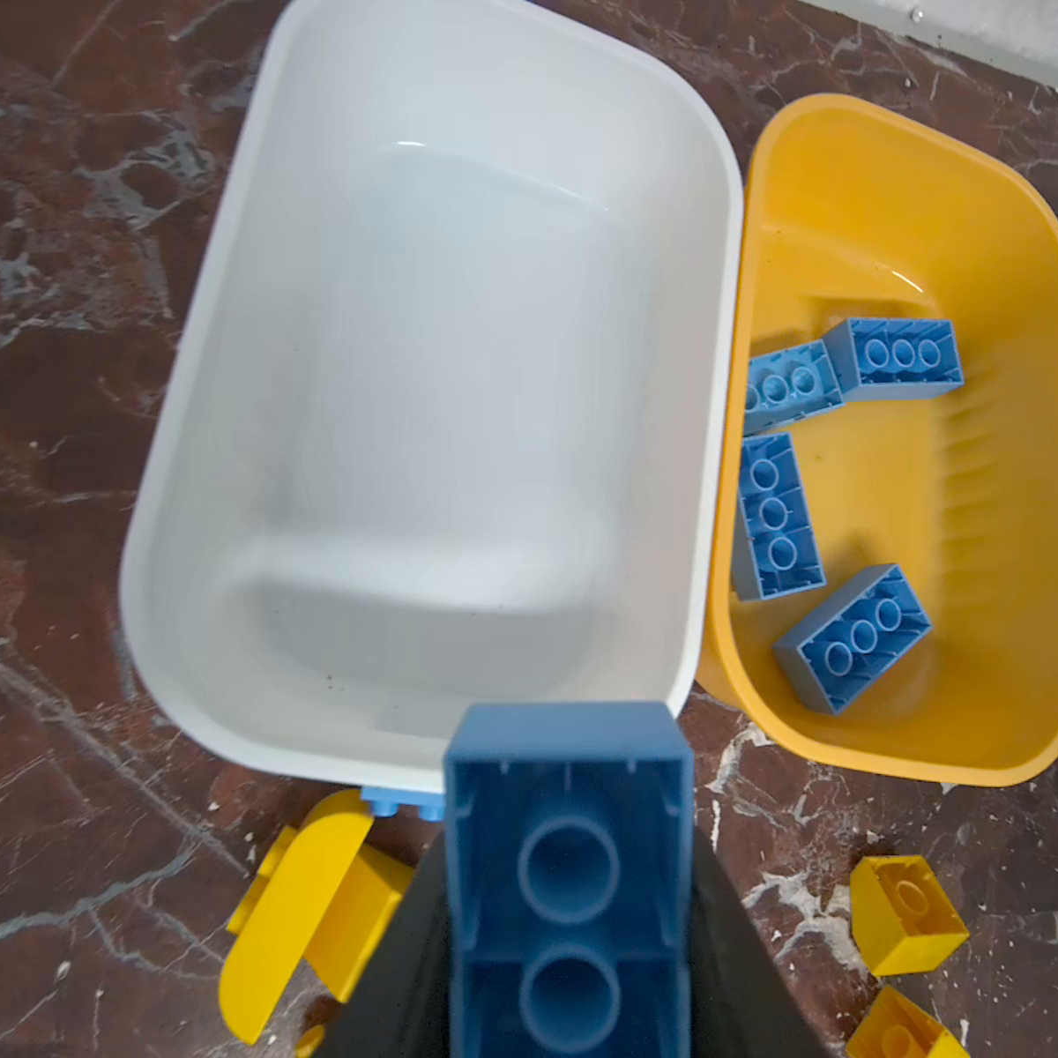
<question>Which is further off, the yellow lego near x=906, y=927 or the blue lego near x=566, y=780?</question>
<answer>The yellow lego.</answer>
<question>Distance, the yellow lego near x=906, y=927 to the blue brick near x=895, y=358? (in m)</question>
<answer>0.231 meters.</answer>
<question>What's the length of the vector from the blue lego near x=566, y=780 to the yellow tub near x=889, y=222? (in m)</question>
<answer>0.314 meters.</answer>
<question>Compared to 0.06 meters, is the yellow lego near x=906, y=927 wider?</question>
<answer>Nope.</answer>
